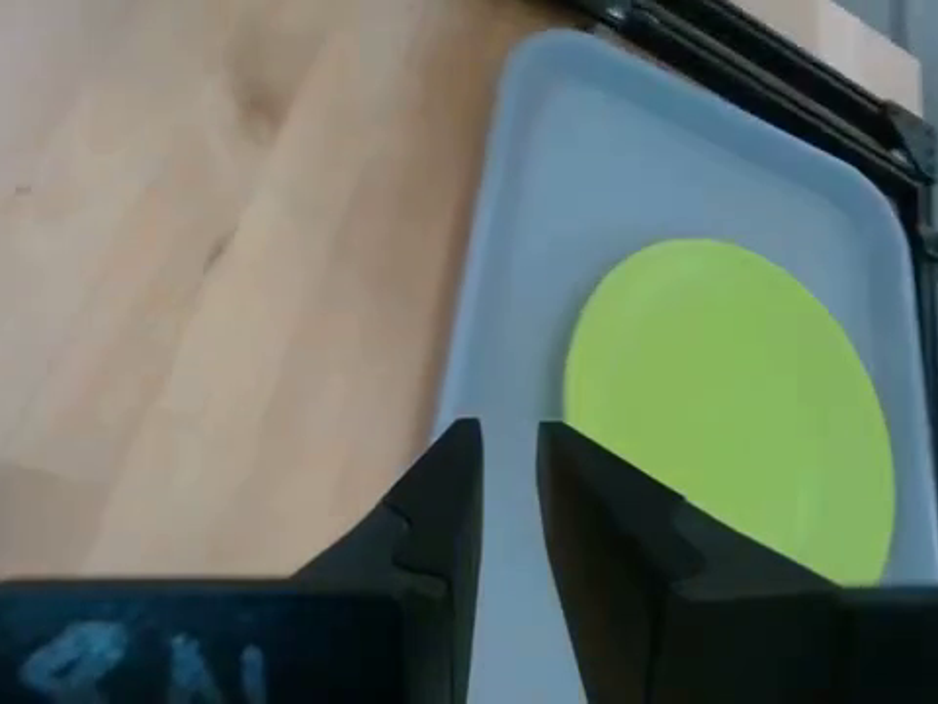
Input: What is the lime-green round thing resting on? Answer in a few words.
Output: a blue-grey tray
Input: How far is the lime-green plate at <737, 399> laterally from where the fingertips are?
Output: 0.172m right
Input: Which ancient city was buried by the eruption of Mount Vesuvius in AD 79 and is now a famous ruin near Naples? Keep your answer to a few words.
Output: Pompeii
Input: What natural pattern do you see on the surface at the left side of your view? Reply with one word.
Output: Woodgrain
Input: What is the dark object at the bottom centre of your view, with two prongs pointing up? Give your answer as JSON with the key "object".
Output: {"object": "gripper"}
